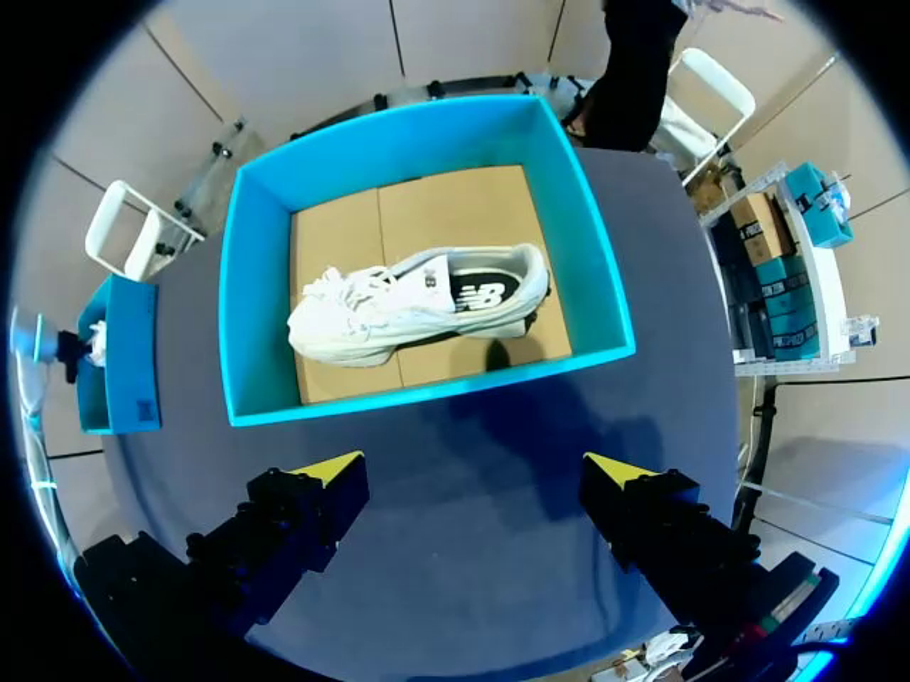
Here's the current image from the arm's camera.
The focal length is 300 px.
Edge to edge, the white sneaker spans 0.08 metres.
